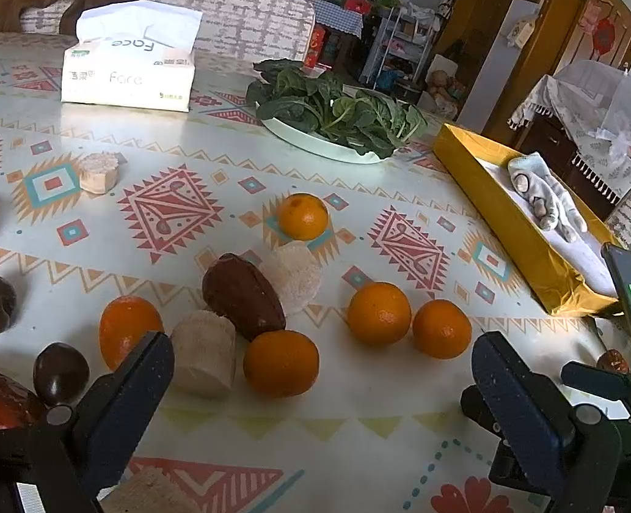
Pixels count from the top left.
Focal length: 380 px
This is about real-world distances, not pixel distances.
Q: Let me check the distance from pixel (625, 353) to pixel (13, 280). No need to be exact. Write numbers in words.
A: forty-five centimetres
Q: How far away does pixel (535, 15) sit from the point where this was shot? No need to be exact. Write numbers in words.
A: one hundred ninety-one centimetres
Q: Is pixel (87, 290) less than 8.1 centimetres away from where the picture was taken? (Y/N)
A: N
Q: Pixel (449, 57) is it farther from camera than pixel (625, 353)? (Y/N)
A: Y
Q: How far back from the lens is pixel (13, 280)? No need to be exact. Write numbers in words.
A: fifteen centimetres
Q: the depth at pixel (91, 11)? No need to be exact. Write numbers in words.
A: twenty-seven centimetres
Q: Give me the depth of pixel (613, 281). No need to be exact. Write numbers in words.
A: twenty-seven centimetres
